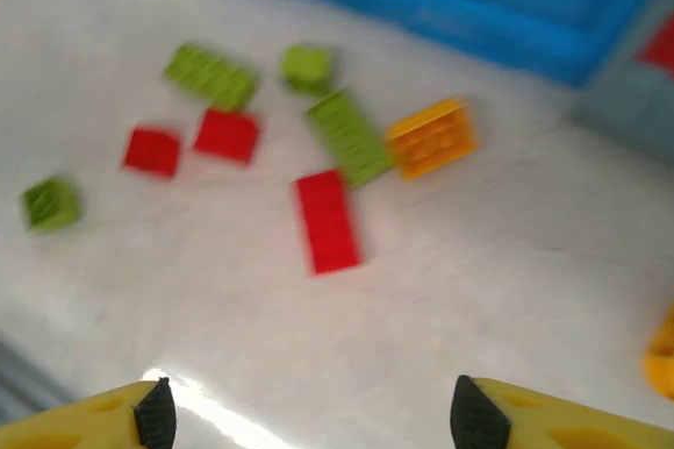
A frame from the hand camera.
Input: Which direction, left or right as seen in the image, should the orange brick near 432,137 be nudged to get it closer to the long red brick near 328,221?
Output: Left.
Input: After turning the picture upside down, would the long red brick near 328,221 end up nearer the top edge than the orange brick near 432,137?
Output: Yes.
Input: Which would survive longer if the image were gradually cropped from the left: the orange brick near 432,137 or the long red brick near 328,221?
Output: The orange brick.
